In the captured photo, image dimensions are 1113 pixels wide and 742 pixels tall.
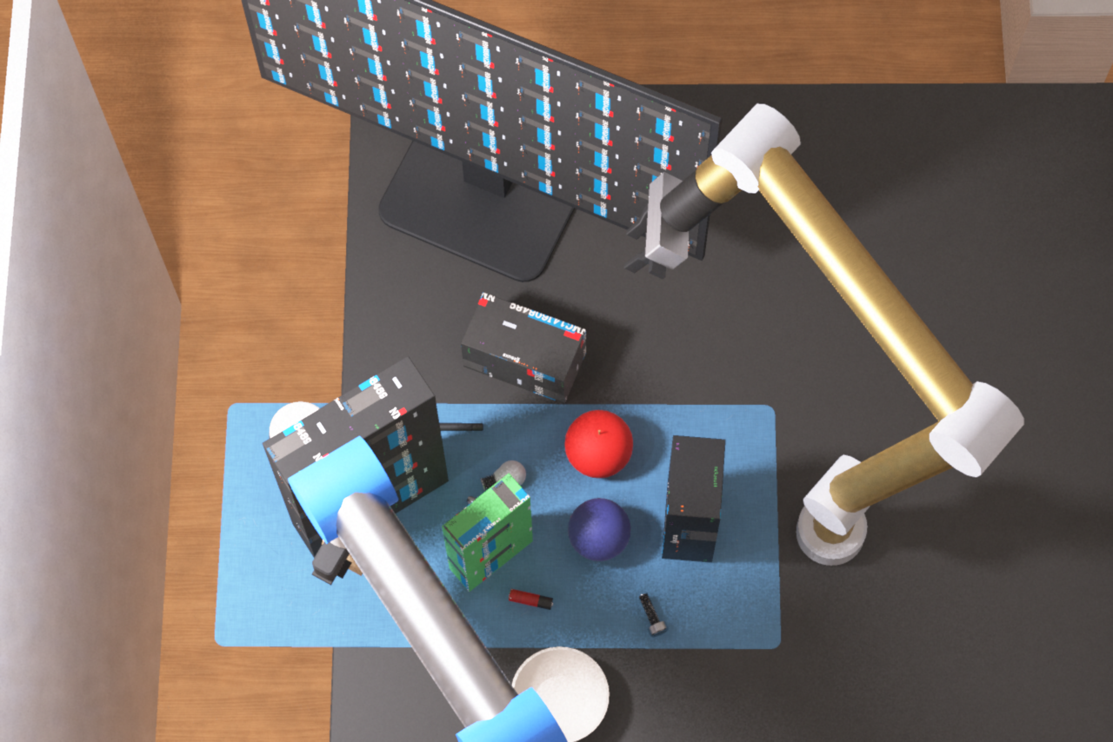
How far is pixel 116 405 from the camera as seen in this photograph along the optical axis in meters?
3.193

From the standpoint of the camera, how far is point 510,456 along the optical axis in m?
2.838

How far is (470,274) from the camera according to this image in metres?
2.921

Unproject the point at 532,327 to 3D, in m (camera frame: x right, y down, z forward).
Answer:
(-0.028, -0.050, 2.811)

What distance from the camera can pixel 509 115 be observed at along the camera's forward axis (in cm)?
269.9

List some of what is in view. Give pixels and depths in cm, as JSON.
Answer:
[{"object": "battery", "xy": [530, 599], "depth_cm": 276.2}]

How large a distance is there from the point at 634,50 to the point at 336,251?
58.7 cm

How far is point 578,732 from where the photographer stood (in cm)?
270.1

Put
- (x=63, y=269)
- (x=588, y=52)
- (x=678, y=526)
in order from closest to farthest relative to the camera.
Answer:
(x=678, y=526)
(x=63, y=269)
(x=588, y=52)

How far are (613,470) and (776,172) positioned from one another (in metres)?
0.547

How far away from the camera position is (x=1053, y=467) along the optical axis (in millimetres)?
2829

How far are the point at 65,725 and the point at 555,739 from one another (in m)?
0.914

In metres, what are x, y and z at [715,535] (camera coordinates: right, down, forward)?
(0.178, 0.184, 2.687)

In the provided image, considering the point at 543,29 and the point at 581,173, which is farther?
the point at 543,29

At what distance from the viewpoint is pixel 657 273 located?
2.474 metres

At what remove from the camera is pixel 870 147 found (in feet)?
9.768

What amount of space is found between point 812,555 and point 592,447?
0.284m
